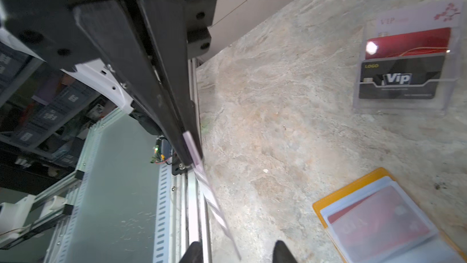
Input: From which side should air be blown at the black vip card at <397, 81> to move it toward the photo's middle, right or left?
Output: right
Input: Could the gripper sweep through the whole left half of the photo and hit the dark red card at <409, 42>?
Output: no
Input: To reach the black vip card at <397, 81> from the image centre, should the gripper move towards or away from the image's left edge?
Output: away from
